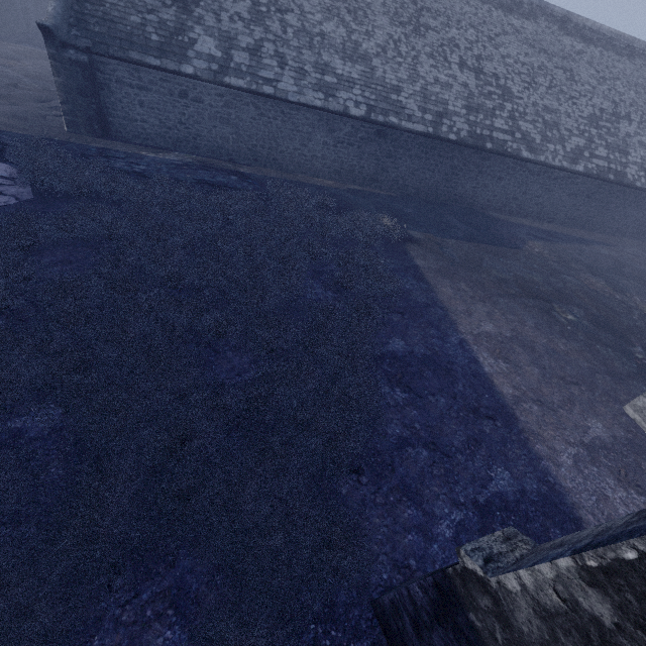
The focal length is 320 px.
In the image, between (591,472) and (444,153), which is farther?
(444,153)

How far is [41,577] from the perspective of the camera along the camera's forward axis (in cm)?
351

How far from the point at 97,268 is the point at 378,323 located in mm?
6304

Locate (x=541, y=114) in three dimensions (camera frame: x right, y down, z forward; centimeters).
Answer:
(1128, -1076, 1667)

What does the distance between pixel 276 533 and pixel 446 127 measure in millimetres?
17252

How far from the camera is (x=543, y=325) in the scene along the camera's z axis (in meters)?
10.0

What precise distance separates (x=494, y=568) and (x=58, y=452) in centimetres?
520

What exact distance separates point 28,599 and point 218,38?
16.7m

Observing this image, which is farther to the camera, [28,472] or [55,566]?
[28,472]

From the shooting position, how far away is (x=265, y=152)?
14531 millimetres

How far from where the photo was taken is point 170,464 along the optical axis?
4289 millimetres

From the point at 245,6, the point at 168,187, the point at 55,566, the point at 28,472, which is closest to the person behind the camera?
the point at 55,566

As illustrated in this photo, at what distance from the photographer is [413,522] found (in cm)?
481

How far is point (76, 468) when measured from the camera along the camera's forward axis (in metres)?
4.05

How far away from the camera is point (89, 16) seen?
11.5 metres

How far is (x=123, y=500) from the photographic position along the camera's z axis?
3.82 m

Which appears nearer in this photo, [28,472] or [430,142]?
[28,472]

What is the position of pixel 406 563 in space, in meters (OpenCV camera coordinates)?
(1.13, 3.27, 4.39)

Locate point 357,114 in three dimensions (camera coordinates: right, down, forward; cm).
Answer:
(150, -895, 1387)

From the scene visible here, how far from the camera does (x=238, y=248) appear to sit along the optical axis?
354 inches

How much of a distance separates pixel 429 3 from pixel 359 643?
22.7m

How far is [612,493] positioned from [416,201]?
14.0m

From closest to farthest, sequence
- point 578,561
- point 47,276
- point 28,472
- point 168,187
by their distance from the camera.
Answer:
point 578,561
point 28,472
point 47,276
point 168,187
